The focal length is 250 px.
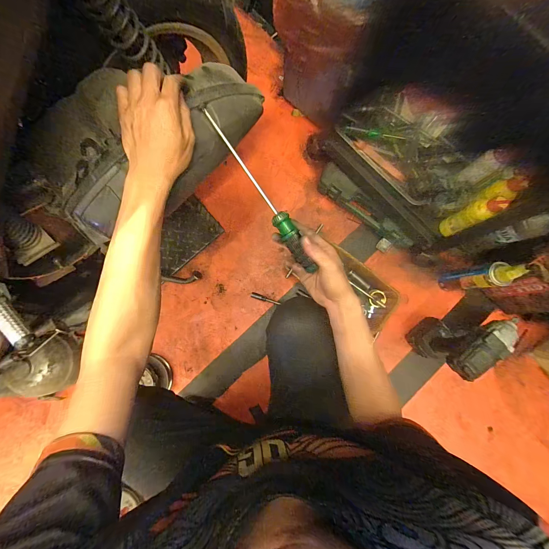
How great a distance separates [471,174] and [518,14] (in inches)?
12.40

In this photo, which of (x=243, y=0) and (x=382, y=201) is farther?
(x=243, y=0)

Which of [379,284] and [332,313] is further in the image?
[379,284]

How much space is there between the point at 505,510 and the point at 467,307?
719mm

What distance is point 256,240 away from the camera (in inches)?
31.91

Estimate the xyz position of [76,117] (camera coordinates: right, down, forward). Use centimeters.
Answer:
(-26.9, -21.4, 33.5)

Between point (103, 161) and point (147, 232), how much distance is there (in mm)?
127

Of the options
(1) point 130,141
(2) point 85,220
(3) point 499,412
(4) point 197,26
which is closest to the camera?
(1) point 130,141

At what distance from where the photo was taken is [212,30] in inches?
17.69

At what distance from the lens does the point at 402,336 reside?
2.548 ft

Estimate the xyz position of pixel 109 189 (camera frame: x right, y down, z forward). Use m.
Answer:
(-0.235, -0.121, 0.350)

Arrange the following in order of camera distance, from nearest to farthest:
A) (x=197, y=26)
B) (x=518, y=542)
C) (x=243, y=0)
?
(x=518, y=542) < (x=197, y=26) < (x=243, y=0)

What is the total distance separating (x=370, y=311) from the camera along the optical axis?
760mm

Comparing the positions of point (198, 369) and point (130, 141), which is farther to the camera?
point (198, 369)

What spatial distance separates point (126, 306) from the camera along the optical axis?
0.989ft

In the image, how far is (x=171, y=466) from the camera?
17.37 inches

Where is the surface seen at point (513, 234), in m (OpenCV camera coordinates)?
(0.578, -0.096, 0.596)

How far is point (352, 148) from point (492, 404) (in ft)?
2.856

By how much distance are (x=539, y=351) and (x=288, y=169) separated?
0.948 m

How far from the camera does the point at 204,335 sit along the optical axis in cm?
77.2

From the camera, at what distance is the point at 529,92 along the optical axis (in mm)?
529

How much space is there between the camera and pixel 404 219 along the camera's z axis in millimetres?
719

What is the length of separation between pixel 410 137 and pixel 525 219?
33.1 centimetres
